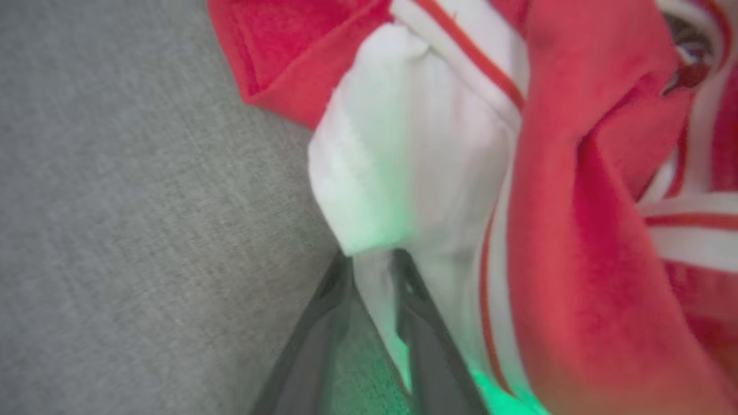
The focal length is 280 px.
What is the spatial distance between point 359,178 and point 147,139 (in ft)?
0.201

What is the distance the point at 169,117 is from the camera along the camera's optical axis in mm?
81

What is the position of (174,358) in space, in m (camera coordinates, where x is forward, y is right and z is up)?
(0.080, -0.055, -0.044)

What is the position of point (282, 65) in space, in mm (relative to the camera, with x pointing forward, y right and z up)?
(86, -26, 43)

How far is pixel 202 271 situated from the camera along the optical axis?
82 millimetres

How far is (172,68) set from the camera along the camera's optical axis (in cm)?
8.1

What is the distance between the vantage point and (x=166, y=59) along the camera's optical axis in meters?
0.081

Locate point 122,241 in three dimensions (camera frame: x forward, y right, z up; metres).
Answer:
(0.077, -0.068, -0.010)

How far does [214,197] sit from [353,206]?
0.135 ft

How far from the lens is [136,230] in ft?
0.256

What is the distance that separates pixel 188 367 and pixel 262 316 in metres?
0.024

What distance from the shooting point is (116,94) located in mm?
78

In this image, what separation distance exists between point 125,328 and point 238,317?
30mm

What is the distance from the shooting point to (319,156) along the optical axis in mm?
79

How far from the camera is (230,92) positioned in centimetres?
8.5

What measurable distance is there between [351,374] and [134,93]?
10.9 cm

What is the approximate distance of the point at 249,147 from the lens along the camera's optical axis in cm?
8.6
